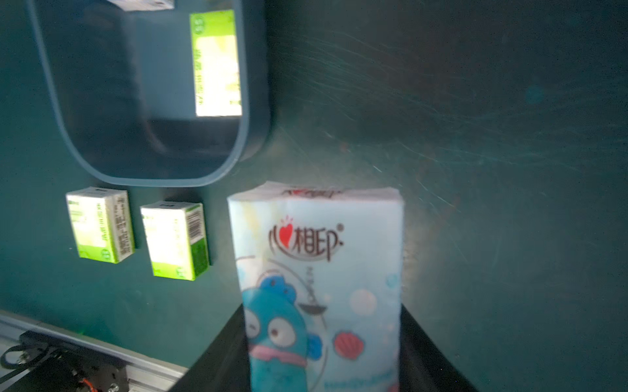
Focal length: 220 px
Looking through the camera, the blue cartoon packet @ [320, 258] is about 0.063 m away.
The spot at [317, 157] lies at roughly 0.202 m from the camera.
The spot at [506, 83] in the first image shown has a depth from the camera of 0.162 m.
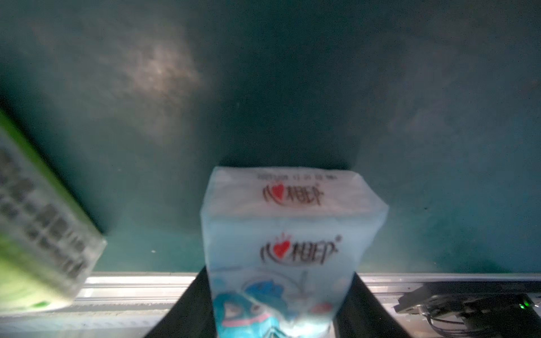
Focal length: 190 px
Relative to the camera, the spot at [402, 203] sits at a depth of 0.095 m.
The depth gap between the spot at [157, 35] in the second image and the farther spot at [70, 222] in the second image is 0.026 m.
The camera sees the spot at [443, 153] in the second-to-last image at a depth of 0.180 m.
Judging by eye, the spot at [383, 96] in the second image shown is 0.061 m from the camera.
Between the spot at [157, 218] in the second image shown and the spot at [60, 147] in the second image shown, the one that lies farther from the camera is the spot at [157, 218] in the second image shown.
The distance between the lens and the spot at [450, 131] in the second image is 0.071 m.
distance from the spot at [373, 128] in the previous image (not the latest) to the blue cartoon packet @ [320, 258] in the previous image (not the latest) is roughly 0.148 m
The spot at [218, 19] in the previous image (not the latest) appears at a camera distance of 0.169 m.
